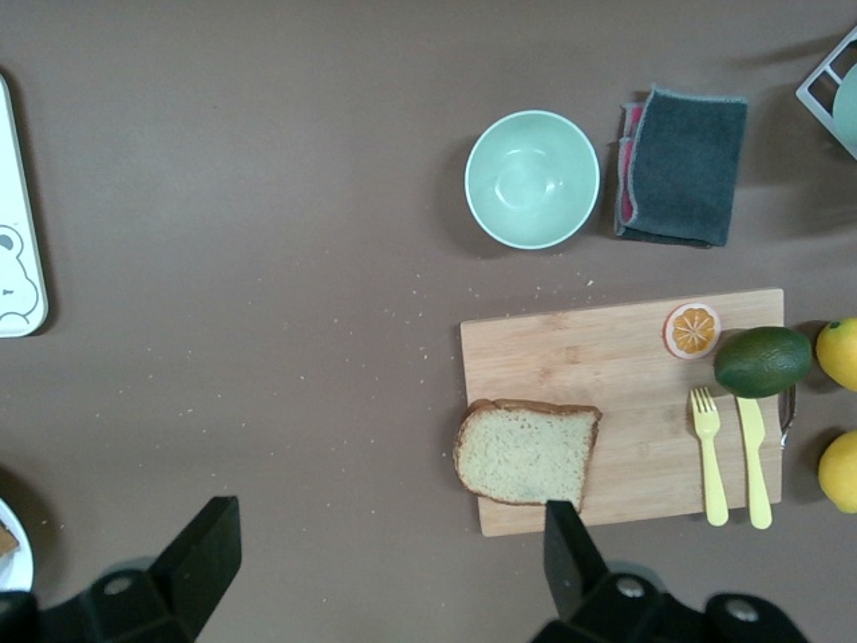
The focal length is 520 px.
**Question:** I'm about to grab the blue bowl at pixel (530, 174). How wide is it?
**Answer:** 0.119 m

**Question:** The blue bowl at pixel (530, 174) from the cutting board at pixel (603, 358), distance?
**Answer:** 0.199 m

